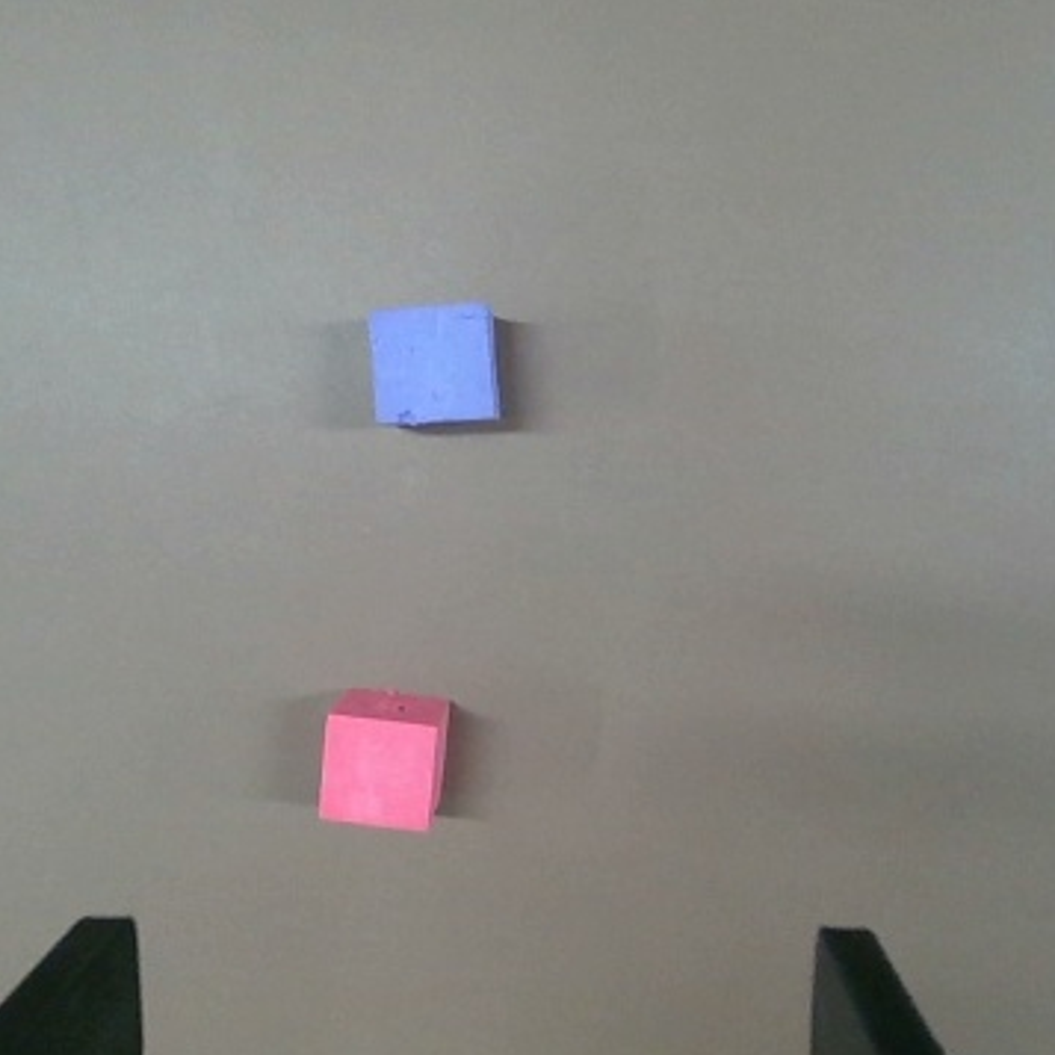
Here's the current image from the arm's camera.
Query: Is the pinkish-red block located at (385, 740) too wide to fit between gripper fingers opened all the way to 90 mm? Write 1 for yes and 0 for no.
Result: 0
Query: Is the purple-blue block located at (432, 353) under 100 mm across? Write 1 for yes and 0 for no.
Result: 1
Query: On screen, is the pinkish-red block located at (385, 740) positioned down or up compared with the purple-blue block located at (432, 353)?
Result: Down.
